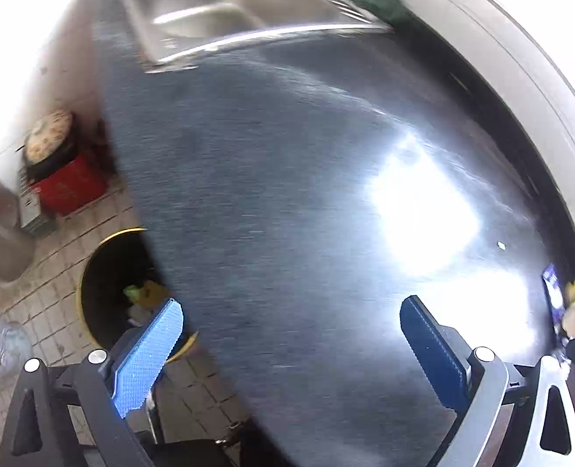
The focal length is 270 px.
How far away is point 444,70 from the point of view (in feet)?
1.185

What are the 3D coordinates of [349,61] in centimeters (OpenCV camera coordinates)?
(8.1, -22.4, 29.3)

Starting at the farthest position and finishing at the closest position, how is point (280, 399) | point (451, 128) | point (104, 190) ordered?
point (104, 190)
point (451, 128)
point (280, 399)

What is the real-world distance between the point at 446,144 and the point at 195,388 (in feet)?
3.076

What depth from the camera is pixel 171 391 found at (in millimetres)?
738

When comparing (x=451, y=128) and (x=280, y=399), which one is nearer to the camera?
(x=280, y=399)

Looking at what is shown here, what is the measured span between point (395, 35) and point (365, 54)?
0.147 m

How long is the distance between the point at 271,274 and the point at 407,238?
123 mm

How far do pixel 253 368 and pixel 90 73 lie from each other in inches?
40.17

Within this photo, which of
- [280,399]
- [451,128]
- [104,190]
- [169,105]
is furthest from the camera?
[104,190]

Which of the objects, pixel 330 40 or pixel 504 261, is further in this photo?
pixel 330 40

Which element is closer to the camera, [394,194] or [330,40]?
[394,194]

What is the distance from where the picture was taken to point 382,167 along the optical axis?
0.787 ft

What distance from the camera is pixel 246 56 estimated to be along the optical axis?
258mm

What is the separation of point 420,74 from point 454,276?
0.309 metres

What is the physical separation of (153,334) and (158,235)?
112 mm

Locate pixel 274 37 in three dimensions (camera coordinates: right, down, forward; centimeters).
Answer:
(-1.7, -25.6, 28.3)

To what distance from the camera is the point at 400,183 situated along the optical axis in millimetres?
239

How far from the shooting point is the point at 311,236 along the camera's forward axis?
0.664ft

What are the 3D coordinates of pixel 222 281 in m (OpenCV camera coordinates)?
(-0.044, 0.033, 0.179)

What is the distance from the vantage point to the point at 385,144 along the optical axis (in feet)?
0.826

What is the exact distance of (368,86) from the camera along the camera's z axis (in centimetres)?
28.2

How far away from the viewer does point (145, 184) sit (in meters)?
0.189
